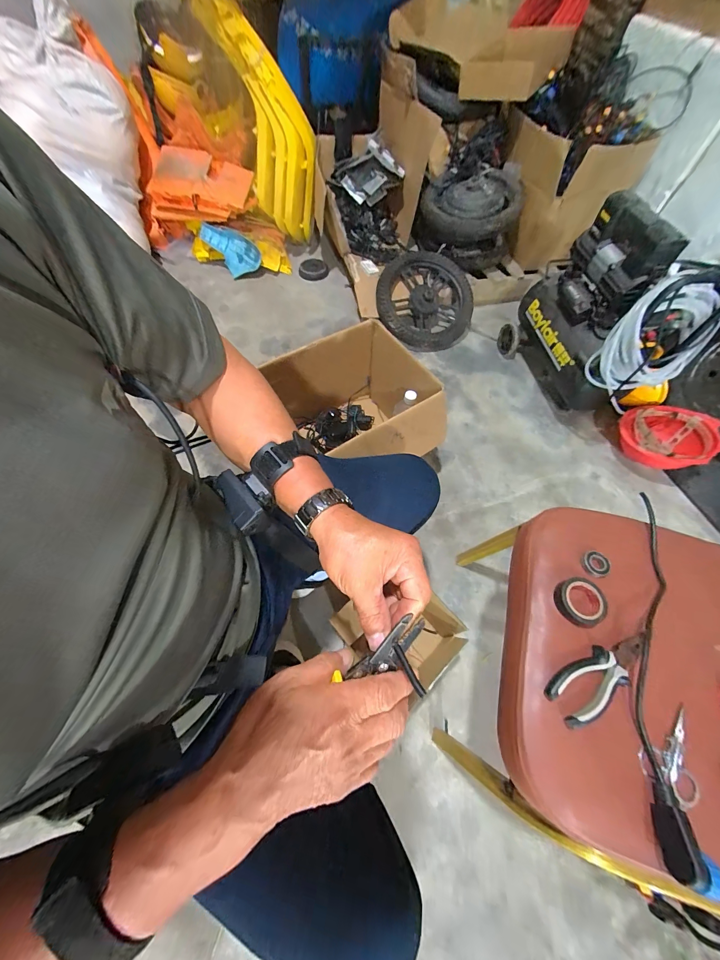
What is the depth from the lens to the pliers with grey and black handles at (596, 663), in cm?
36.3
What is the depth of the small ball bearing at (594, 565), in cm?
42.7
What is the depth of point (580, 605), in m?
0.390
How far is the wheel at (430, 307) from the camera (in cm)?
128.3
